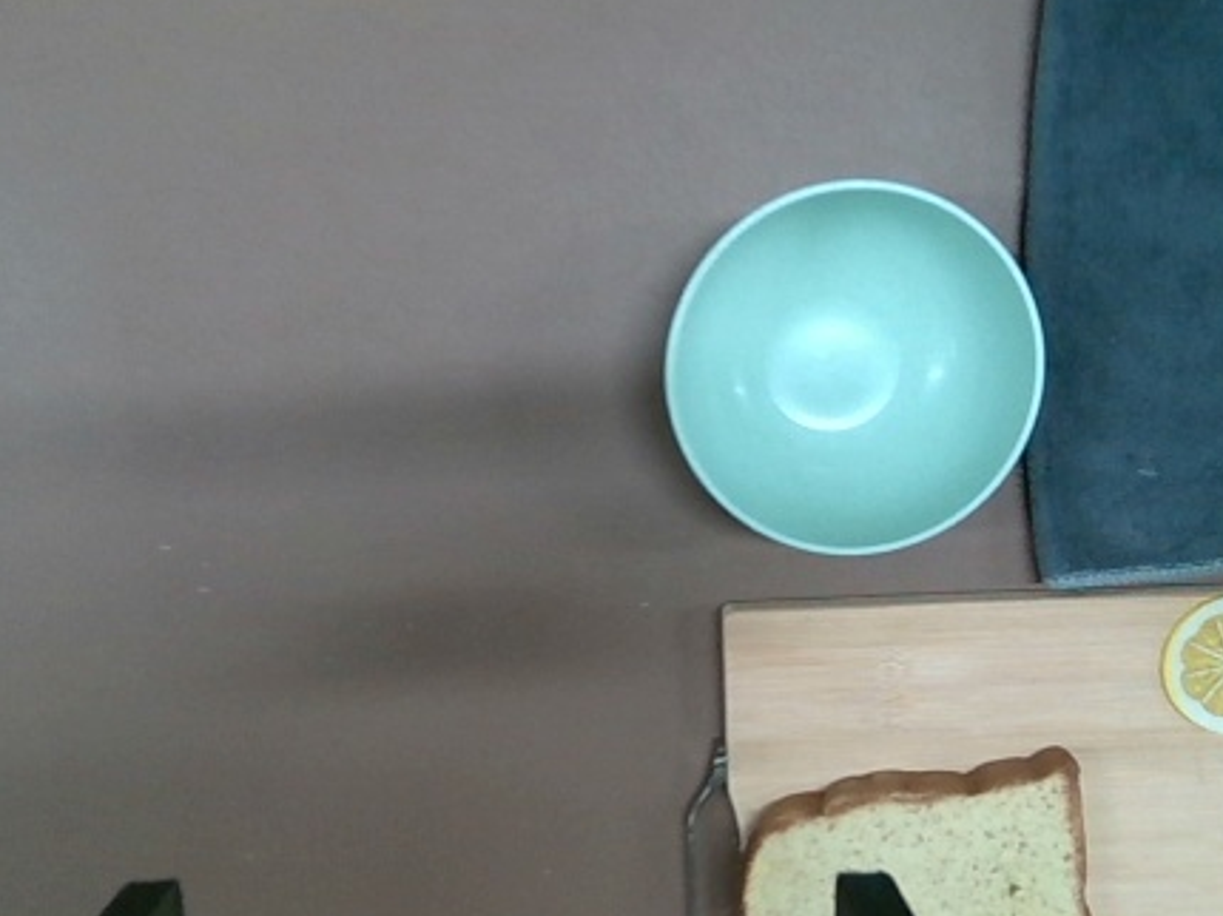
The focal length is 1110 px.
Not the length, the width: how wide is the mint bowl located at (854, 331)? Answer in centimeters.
About 13.3 centimeters
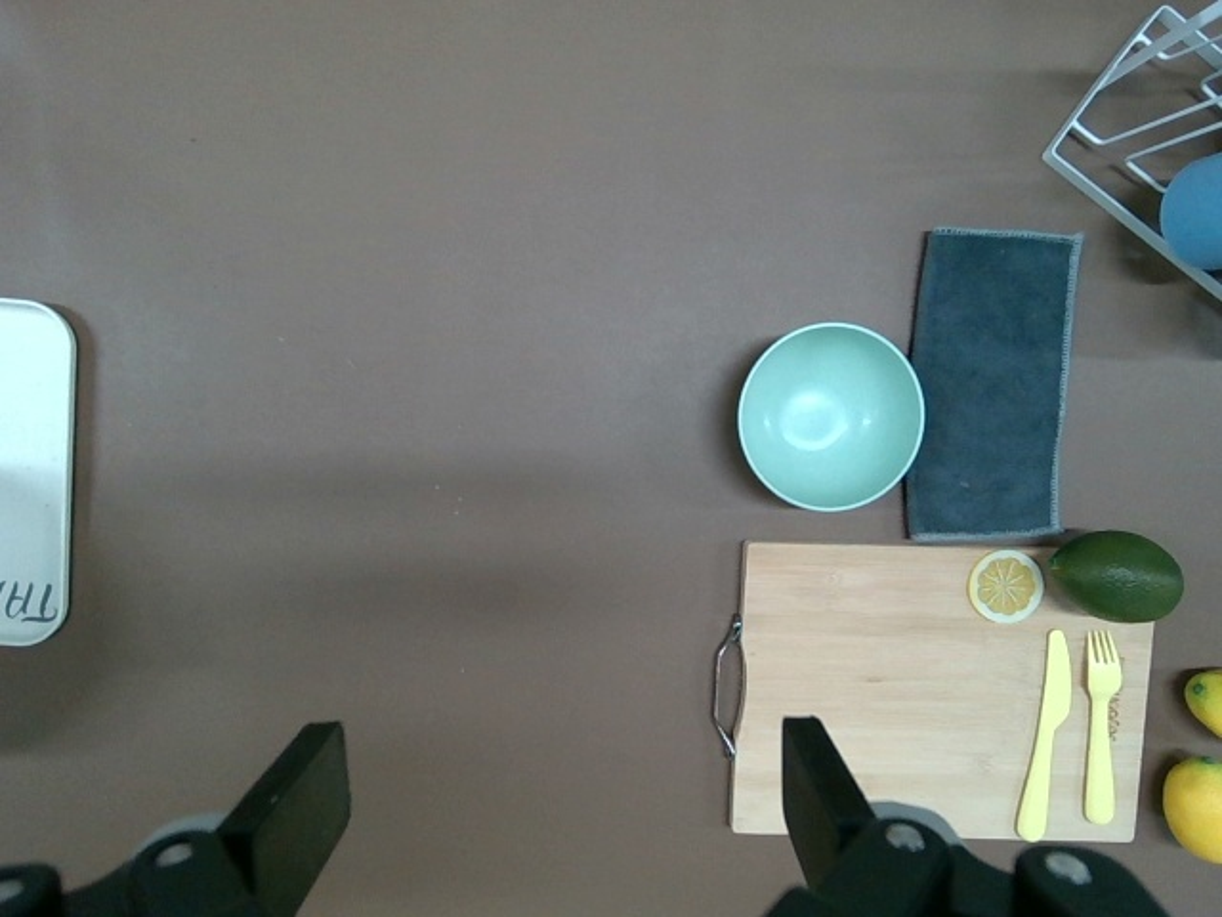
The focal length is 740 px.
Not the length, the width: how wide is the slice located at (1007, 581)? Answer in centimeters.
About 5.9 centimeters
